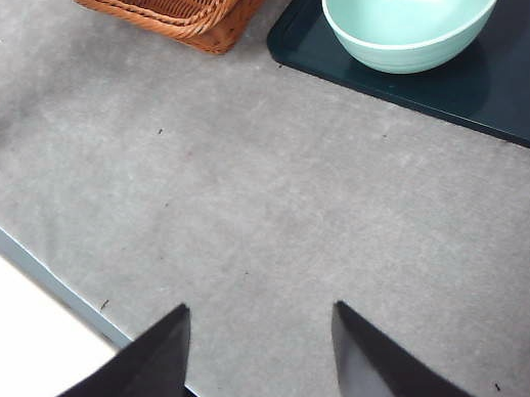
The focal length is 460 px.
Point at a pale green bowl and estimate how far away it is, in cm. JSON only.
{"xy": [404, 18], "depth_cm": 37.1}
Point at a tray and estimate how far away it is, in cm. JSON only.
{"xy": [509, 88], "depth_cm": 32.4}
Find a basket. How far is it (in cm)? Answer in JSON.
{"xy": [213, 8], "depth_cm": 36.7}
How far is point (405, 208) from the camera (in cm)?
31.6
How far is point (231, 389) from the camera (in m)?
0.304
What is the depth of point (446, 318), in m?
0.280
